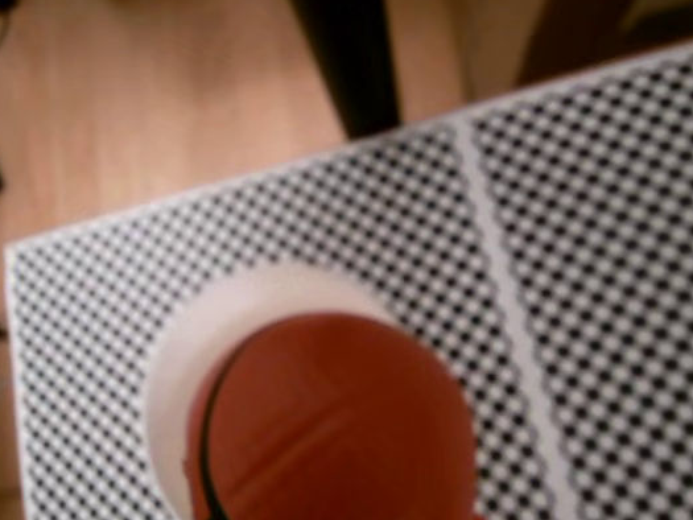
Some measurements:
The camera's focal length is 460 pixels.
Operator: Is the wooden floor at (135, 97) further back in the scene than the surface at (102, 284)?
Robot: Yes.
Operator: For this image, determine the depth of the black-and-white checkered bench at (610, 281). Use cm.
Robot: 22.3
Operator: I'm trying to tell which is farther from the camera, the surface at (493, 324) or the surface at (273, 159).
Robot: surface at (273, 159)
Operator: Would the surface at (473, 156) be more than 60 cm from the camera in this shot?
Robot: No.
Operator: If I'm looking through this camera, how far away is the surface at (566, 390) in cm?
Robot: 21.7
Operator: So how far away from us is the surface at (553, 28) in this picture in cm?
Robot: 44.8
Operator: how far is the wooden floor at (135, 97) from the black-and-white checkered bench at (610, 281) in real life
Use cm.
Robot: 97.6
